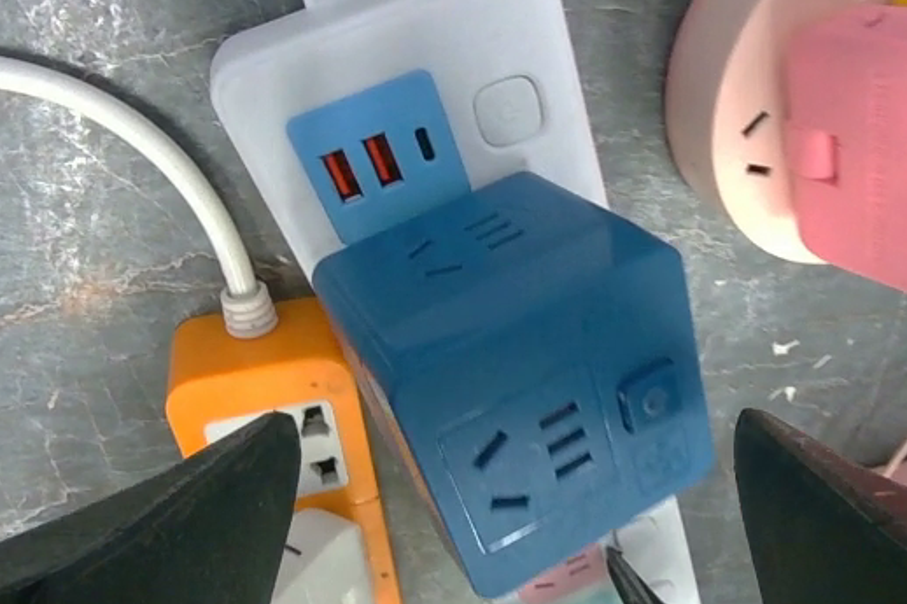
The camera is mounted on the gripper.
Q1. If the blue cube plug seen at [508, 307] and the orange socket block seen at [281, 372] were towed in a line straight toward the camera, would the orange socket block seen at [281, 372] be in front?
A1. no

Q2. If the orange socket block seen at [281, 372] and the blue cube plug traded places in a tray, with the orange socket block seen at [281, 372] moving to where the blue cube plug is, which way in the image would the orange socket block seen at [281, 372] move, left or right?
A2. right

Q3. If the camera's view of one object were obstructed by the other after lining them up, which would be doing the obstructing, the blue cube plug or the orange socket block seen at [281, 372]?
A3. the blue cube plug

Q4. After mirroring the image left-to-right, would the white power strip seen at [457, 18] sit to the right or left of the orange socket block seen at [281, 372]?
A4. left

